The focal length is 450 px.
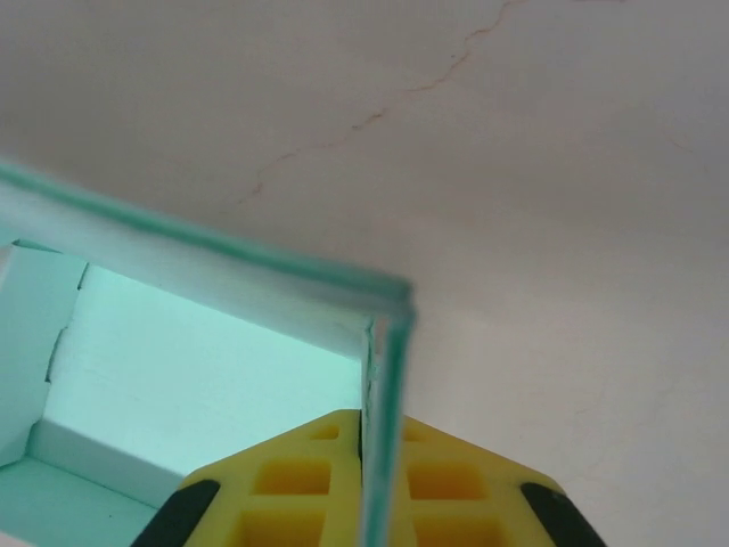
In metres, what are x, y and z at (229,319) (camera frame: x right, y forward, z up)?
(-0.060, 0.203, -0.021)

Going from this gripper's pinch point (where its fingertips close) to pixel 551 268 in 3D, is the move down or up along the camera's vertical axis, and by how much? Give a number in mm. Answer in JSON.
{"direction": "up", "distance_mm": 36}

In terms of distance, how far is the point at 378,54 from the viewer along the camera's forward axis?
20.0cm

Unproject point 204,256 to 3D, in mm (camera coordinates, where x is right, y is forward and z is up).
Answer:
(-70, 197, 7)

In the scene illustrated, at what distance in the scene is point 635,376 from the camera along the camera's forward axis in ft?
0.627

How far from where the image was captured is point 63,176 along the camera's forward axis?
8.30 inches

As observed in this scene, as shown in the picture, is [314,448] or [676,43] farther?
[676,43]

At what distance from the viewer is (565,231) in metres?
0.194

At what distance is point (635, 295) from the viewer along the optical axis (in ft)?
0.627

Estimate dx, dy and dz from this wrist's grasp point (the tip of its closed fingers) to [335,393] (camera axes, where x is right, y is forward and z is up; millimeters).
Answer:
(-13, 105, -20)

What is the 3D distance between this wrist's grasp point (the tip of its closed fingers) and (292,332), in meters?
0.111

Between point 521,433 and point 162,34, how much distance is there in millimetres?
244

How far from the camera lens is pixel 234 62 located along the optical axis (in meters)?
0.205

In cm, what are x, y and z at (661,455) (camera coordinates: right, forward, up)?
(12.8, 19.0, -7.8)

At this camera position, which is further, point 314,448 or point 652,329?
point 652,329

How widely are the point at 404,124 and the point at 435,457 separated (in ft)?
0.525

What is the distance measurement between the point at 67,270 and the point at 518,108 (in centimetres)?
21.4

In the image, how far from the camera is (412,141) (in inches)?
7.82

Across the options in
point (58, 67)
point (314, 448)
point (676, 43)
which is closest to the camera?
point (314, 448)

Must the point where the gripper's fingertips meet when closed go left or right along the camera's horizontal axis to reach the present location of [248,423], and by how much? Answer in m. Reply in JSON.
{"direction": "left", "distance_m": 0.053}

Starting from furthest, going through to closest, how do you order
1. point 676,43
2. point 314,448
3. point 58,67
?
point 58,67, point 676,43, point 314,448

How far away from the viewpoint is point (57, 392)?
20.9 centimetres

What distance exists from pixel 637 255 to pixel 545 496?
0.166m

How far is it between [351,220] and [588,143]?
108 mm

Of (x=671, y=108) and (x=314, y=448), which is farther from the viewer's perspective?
(x=671, y=108)

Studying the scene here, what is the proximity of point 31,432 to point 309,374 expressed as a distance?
135mm

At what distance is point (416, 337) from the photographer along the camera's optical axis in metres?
0.198
